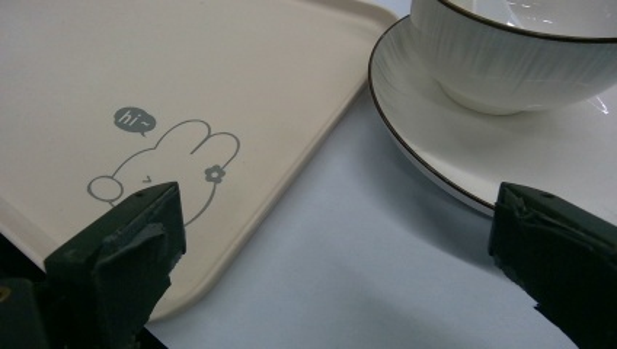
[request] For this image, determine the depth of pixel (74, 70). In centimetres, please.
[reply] 23.0
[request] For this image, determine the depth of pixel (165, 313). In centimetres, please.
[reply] 12.8
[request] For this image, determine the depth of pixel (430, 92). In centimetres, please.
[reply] 19.6
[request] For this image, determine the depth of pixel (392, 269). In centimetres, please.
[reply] 14.2
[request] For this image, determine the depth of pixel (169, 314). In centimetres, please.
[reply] 12.9
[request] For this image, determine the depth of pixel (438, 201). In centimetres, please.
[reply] 16.1
